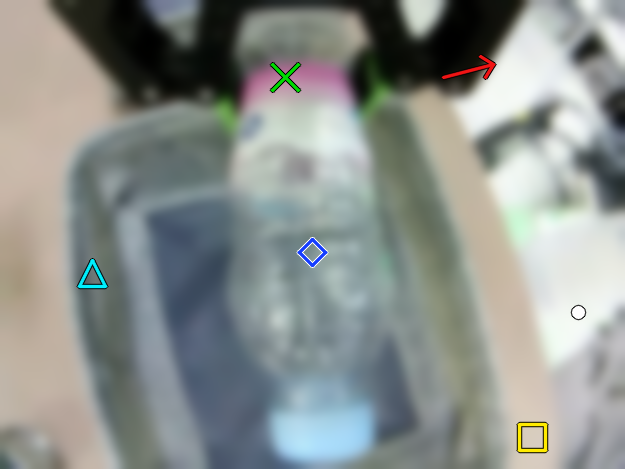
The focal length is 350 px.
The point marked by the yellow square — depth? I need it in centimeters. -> about 24.4 centimetres
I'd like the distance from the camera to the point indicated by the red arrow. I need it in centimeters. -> about 54.0 centimetres
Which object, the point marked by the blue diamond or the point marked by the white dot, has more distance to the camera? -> the point marked by the white dot
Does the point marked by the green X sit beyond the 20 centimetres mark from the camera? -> no
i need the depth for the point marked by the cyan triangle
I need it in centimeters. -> about 18.4 centimetres
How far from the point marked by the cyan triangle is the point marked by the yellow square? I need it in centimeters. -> about 37.9 centimetres
